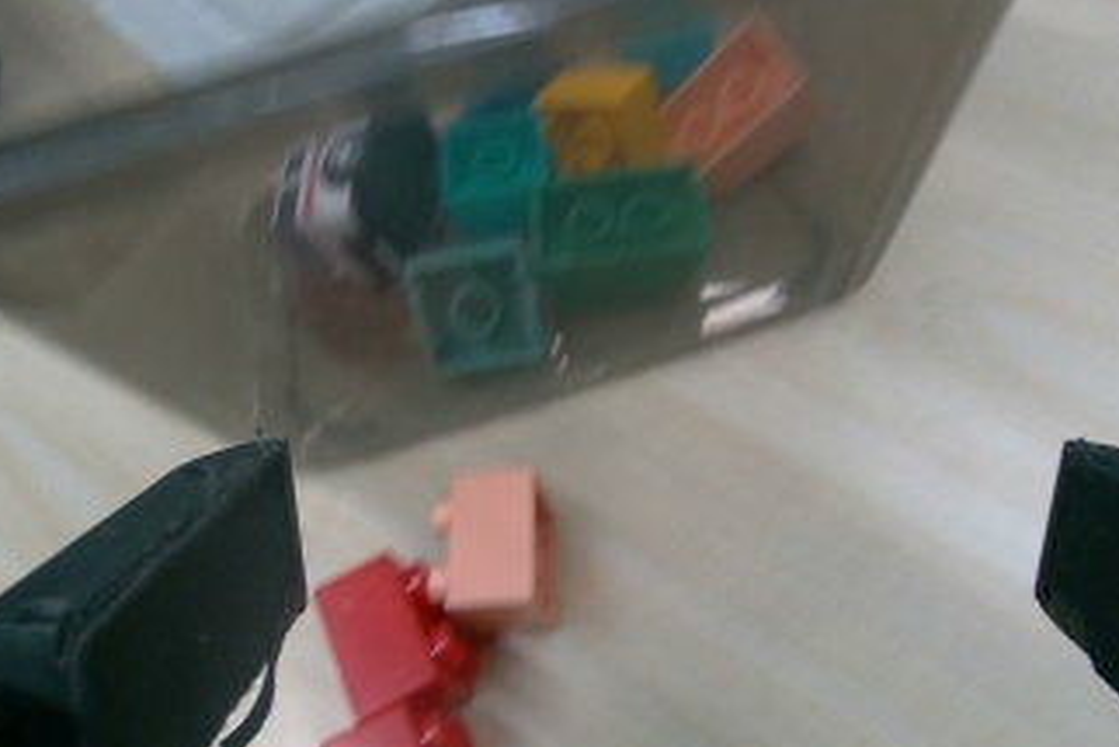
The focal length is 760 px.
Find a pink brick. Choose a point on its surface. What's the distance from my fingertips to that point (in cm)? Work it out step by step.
Where the fingertips would meet: at (659, 453), depth: about 11.2 cm
Pink brick: at (491, 543), depth: about 16.9 cm
Ahead = object depth - fingertip depth = 16.9 - 11.2 = 5.7 cm
Right of the fingertips: about -3.3 cm
Down from the fingertips: about 2.4 cm
Total distance = sqrt(ahead^2 + right^2 + down^2) = sqrt(5.7^2 + (-3.3)^2 + 2.4^2) = 7.0 cm
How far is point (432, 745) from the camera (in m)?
0.15
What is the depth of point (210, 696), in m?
0.07
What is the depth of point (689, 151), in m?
0.14
